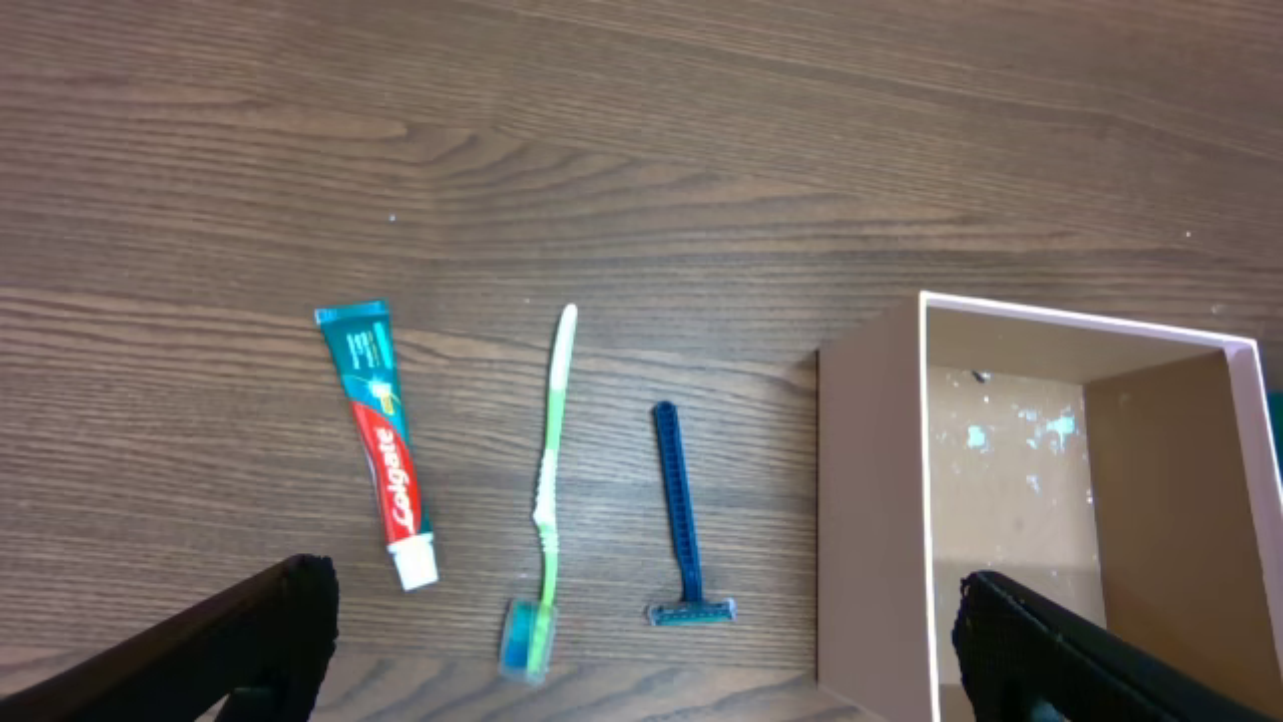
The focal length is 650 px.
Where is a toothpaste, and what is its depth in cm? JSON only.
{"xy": [353, 323], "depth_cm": 32.6}
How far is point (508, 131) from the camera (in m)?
0.379
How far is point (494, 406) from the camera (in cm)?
34.0
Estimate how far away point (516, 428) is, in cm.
34.0
